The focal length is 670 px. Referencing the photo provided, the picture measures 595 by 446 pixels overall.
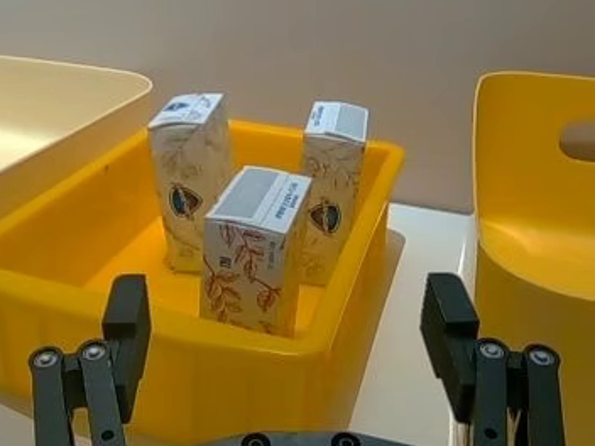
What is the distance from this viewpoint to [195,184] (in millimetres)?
386

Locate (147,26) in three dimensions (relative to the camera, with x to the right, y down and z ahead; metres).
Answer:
(-0.126, -0.166, 0.540)

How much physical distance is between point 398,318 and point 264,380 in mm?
160

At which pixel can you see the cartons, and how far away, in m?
[252,247], 0.270 m

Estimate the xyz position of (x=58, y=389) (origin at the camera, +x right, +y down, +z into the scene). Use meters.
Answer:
(-0.051, 0.036, 0.142)

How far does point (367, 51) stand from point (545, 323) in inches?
12.72

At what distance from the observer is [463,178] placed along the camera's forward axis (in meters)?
0.519

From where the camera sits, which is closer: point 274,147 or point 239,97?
point 274,147

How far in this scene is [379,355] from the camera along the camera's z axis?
372mm

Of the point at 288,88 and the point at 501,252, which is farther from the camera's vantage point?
the point at 288,88

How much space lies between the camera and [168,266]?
424 millimetres

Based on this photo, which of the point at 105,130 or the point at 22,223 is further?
the point at 105,130

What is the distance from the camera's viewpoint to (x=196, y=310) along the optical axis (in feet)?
1.270

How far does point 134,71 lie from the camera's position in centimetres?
56.3

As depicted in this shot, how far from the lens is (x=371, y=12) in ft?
1.583

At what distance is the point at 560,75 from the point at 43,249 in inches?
13.75

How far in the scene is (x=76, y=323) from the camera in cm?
26.5

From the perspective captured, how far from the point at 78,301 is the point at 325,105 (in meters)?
0.206
